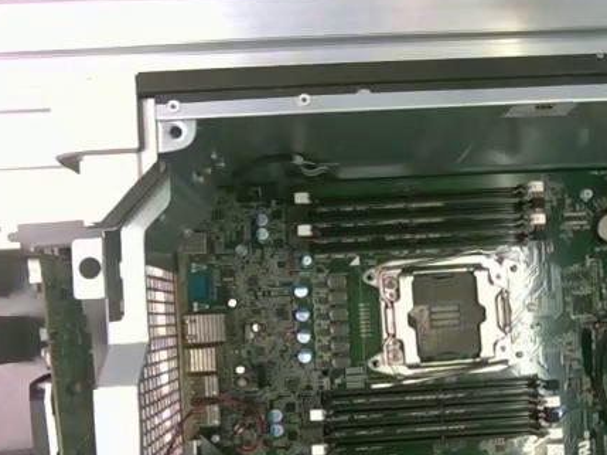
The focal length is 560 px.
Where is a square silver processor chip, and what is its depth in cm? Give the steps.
Location: (446, 306)
Edges: (442, 258), (451, 371)
Size in pixels = √((451 - 442)² + (371 - 258)²) = 113 px
Physical size ≈ 7.3 cm
Distance = focal length · physical size / size in pixels = 560 · 7.3 / 113 = 36.2 cm
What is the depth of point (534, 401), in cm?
36.0
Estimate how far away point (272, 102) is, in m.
0.214
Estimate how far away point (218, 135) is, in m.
0.251
